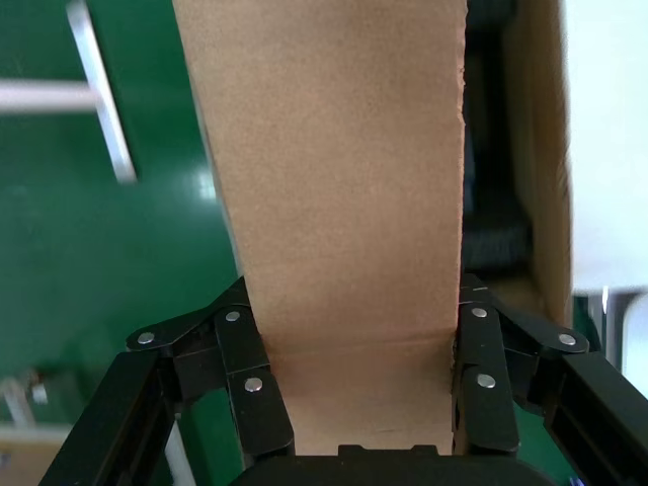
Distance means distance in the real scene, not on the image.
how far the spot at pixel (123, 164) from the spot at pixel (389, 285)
128.1 centimetres
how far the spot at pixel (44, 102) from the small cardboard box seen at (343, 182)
142.1 centimetres
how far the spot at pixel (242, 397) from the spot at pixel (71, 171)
145.8 centimetres
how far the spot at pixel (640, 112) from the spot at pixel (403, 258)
51.2 centimetres
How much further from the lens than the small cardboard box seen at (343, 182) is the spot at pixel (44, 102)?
112.6 centimetres
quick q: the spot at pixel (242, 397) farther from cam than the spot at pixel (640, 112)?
no
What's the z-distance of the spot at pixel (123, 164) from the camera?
123.1 centimetres
